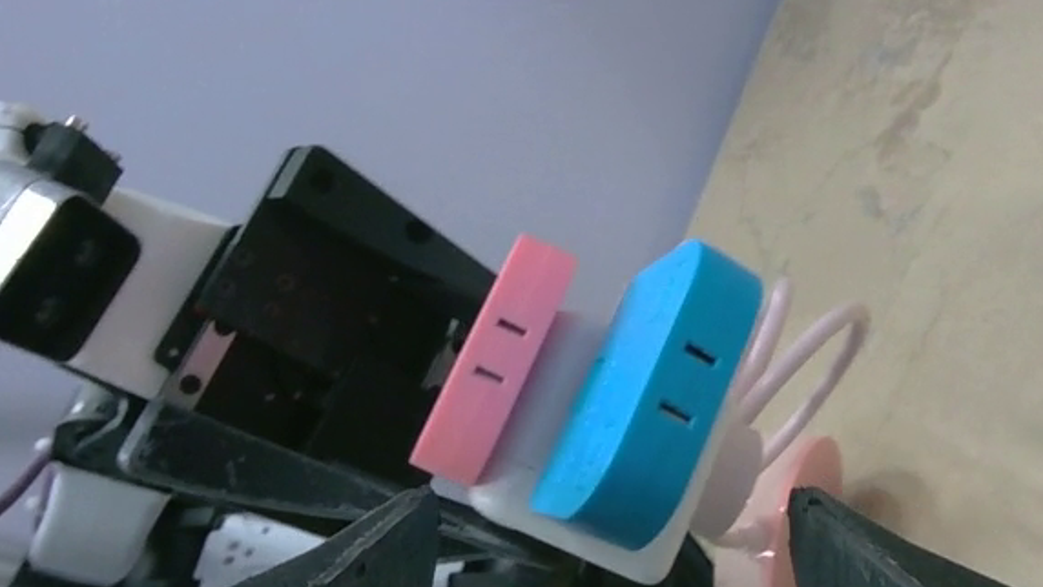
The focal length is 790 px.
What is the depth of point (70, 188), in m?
0.198
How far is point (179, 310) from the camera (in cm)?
23.5
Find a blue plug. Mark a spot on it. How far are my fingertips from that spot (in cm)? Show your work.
Where the fingertips would meet: at (613, 485), depth ≈ 14.8 cm
Blue plug: at (633, 442), depth ≈ 14.7 cm
Forward = object depth − fingertip depth = 14.7 − 14.8 = -0.1 cm
Right of the fingertips ≈ 0.4 cm
Down from the fingertips ≈ -0.8 cm
Distance = √(forward² + right² + down²) = √((-0.1)² + 0.4² + (-0.8)²) = 0.9 cm
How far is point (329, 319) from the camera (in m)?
0.253
